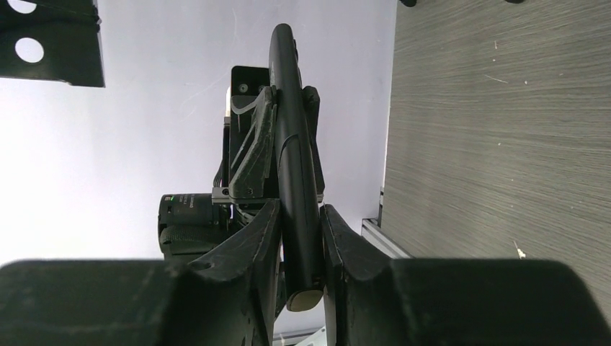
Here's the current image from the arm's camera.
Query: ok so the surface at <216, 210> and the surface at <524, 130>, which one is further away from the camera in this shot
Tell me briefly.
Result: It's the surface at <524, 130>.
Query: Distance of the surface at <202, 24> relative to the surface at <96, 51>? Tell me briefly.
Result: Approximately 32.8 centimeters.
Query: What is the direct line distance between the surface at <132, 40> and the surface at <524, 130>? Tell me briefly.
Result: Around 62.8 centimeters.
